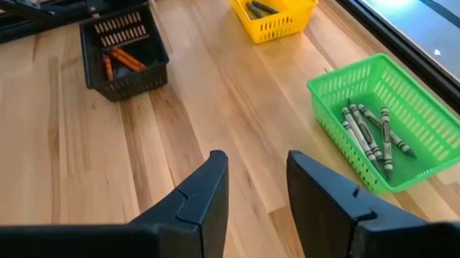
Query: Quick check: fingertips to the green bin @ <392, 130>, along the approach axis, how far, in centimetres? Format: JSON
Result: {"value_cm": 23.4}
